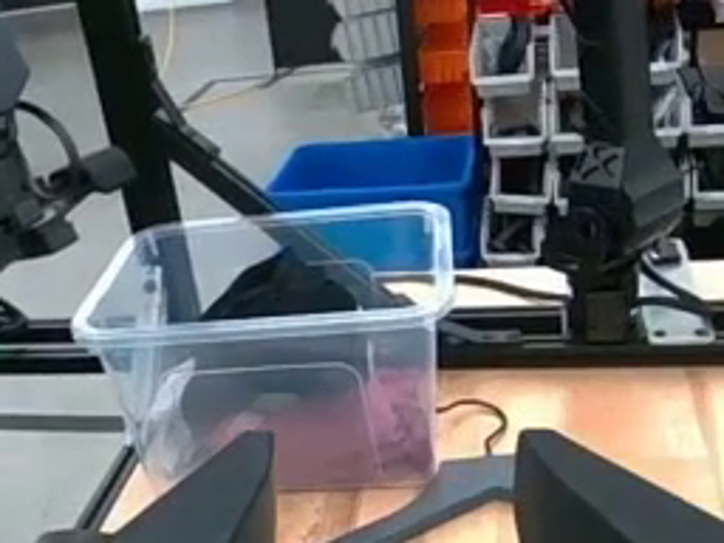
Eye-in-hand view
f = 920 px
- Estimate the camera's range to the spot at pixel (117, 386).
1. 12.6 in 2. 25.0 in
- 2
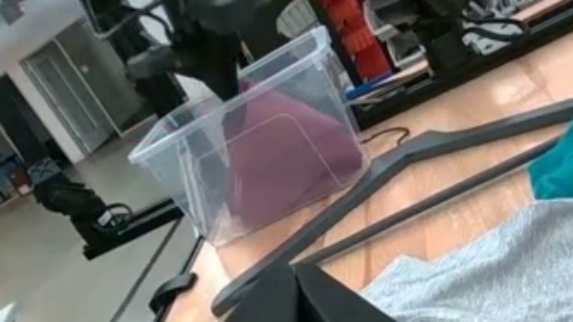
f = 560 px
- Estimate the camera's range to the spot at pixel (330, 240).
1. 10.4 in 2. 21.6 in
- 2
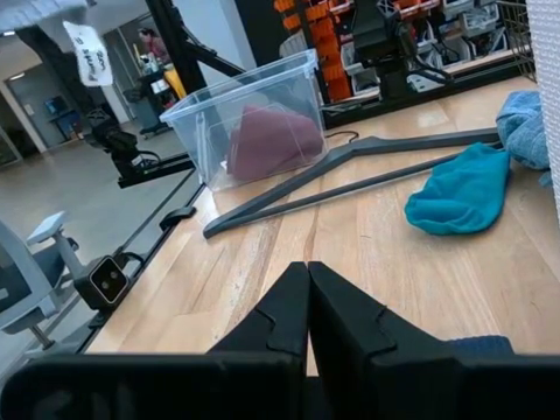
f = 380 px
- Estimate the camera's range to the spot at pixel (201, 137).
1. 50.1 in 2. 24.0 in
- 2
